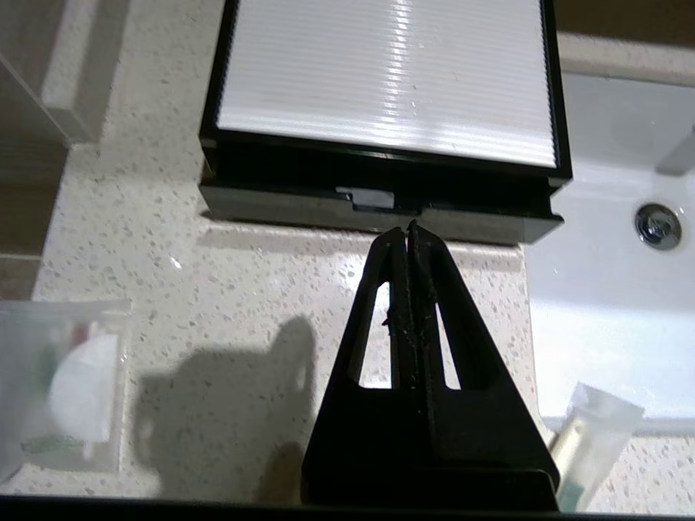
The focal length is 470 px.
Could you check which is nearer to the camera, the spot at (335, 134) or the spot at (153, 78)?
Closer: the spot at (335, 134)
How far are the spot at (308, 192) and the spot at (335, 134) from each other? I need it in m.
approx 0.034 meters
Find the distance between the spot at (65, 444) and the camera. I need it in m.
I'd estimate 0.253 meters.
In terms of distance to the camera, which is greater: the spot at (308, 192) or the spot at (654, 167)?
The more distant is the spot at (654, 167).
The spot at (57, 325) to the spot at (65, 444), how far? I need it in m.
I get 0.065 meters.
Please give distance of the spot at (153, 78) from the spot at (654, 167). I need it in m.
They're about 0.479 meters apart.
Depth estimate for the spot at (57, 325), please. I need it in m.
That's 0.272 meters.
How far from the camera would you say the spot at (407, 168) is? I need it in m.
Maybe 0.265 meters.
